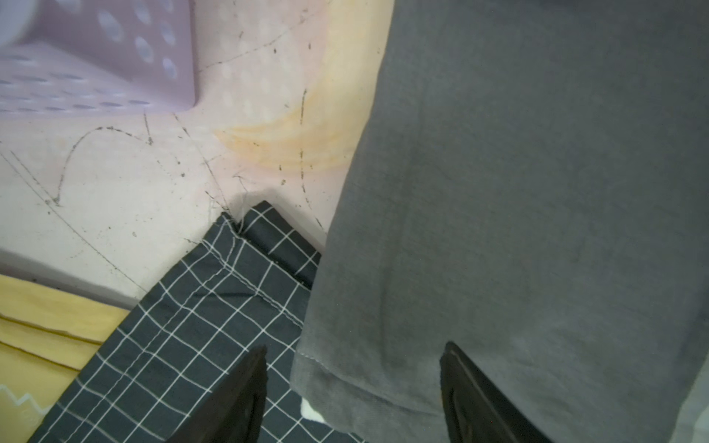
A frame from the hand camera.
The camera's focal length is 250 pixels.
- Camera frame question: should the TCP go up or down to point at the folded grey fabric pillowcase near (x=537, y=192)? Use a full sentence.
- Going by the hand-eye camera, the hand must shift toward the folded grey fabric pillowcase near (x=537, y=192) up.
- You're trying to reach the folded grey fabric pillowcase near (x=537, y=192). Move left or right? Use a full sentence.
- Aligning the TCP with the folded grey fabric pillowcase near (x=537, y=192) requires a shift to the right.
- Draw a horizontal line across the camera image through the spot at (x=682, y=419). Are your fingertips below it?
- No.
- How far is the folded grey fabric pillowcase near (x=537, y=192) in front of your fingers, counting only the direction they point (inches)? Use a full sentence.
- The folded grey fabric pillowcase near (x=537, y=192) lies ahead of the gripper tips, along the gripper axis, by 2 in.
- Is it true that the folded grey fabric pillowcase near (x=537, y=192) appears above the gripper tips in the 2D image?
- Yes.
